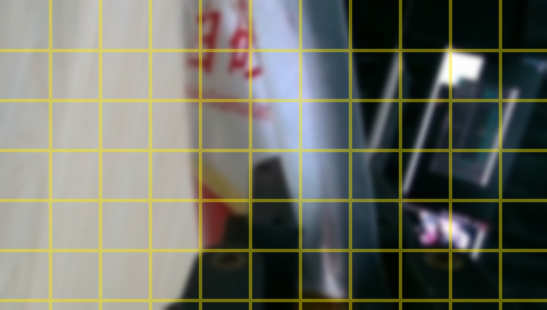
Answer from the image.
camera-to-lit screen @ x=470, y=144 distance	1.52 metres.
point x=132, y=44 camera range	0.36 metres.
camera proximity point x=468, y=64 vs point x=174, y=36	Point x=174, y=36.
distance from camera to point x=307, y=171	0.08 metres.
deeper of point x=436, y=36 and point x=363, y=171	Point x=436, y=36.
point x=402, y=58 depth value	1.58 metres.
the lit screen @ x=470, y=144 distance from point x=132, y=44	1.42 metres.
